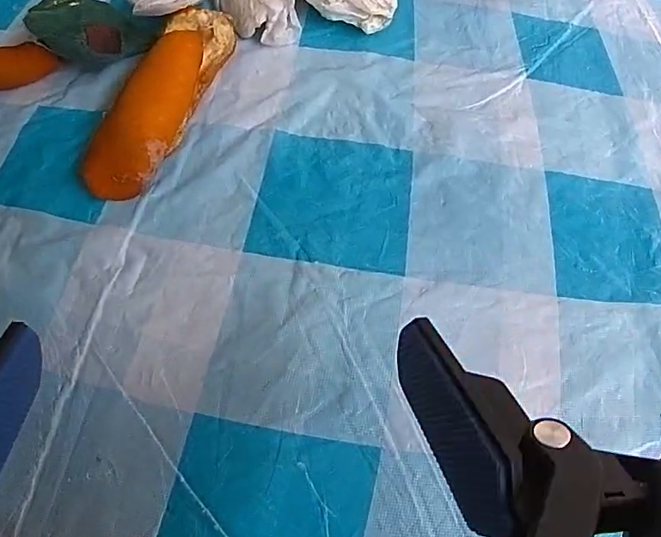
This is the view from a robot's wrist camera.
**Is point [186, 277] more remote from the camera than point [370, 70]? (Y/N)**
N

**Looking at this photo, what's the depth of point [55, 501]? Tell me briefly.**
It's 5.0 inches away.

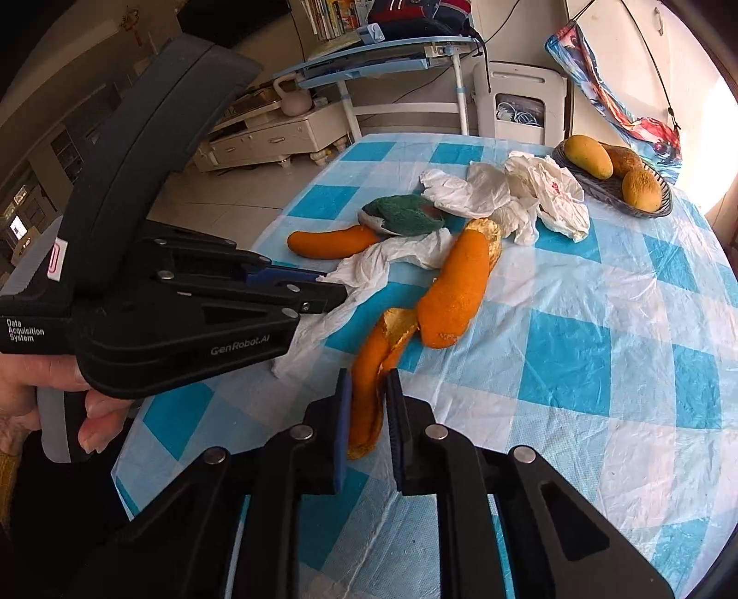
**Is point [576, 158] more remote from the camera than point [550, 423]? (Y/N)**
Y

**Looking at this photo, what's the depth of point [447, 235]? Tell me briefly.**
It's 6.8 inches away.

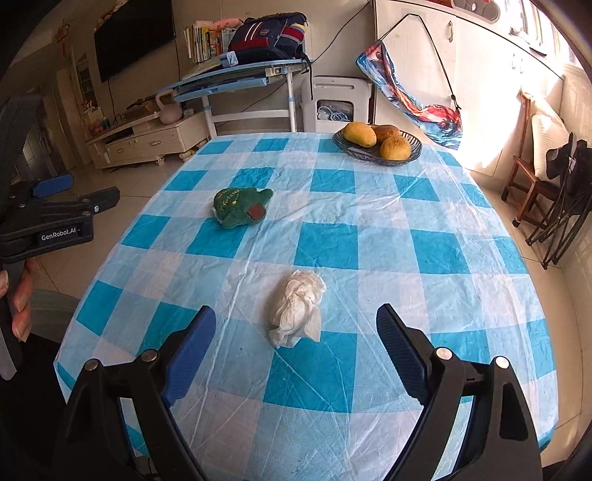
**Is point [157, 188] more remote from the camera than point [440, 325]? (Y/N)**
Y

**Looking at this photo, what's the depth of point [369, 402]? Tell me briefly.**
It's 4.4 inches away.

